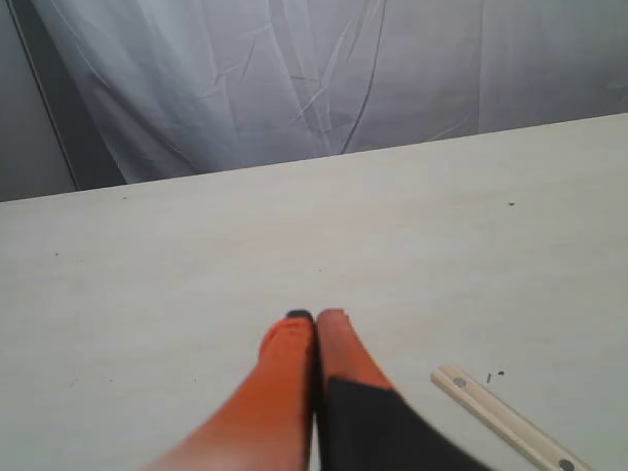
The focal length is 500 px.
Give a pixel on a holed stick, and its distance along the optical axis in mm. (x=514, y=422), 312 mm
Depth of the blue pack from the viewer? not in frame
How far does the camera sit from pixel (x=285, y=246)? roughly 508 mm
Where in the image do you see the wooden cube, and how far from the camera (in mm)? not visible
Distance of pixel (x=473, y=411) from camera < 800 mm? yep
